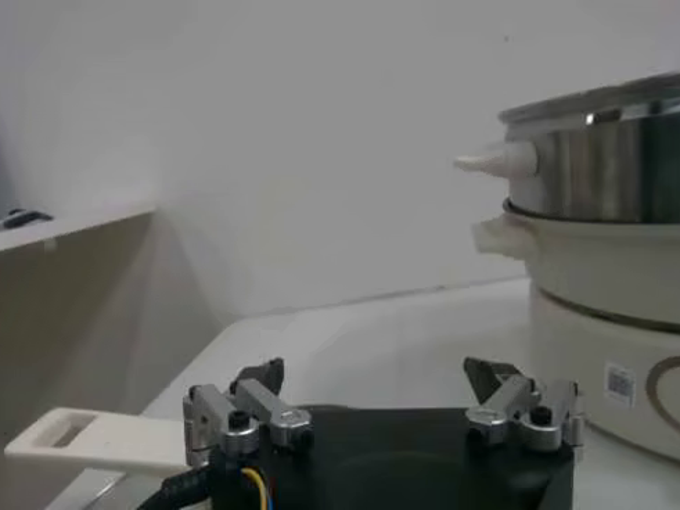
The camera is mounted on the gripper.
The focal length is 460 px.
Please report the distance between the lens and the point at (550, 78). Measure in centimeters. Roughly 58.4cm.
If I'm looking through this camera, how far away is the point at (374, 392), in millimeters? Roughly 431mm.
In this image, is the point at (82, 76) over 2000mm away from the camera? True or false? False.
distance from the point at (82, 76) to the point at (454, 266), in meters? Roughly 0.612m.
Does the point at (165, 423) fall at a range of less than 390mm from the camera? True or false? True.
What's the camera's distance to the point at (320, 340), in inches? Roughly 22.9in.
